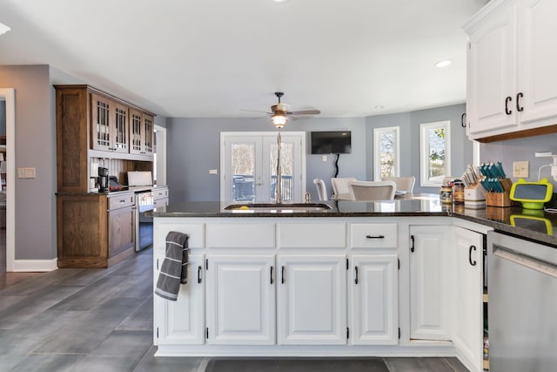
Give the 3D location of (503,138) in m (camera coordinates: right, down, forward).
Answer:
(1.50, -0.32, 2.12)

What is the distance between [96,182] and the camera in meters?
4.16

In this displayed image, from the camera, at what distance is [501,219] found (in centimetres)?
154

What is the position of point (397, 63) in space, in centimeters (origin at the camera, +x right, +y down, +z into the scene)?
(137, -142, 367)

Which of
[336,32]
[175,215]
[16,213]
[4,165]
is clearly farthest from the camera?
[4,165]

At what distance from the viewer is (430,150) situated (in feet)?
20.9

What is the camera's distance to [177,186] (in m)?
7.09

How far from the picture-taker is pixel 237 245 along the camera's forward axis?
187 cm

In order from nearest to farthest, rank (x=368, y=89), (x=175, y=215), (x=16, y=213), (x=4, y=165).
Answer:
(x=175, y=215), (x=16, y=213), (x=368, y=89), (x=4, y=165)

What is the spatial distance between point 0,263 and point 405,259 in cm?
483

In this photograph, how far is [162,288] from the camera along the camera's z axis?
5.90 ft

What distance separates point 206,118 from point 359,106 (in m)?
3.28

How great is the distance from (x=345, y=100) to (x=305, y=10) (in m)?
3.18

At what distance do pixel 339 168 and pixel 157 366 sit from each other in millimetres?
5923

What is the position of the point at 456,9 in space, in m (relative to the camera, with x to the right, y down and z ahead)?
(1.39, -1.38, 2.48)

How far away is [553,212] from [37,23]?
156 inches

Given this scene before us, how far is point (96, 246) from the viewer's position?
3781 millimetres

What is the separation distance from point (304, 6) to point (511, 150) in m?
1.81

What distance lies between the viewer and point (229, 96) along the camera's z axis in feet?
16.8

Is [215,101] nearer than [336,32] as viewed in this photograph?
No

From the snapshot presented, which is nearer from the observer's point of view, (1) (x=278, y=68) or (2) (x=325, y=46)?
(2) (x=325, y=46)

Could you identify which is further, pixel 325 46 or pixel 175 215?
pixel 325 46

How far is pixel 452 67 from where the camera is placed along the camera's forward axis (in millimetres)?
3848
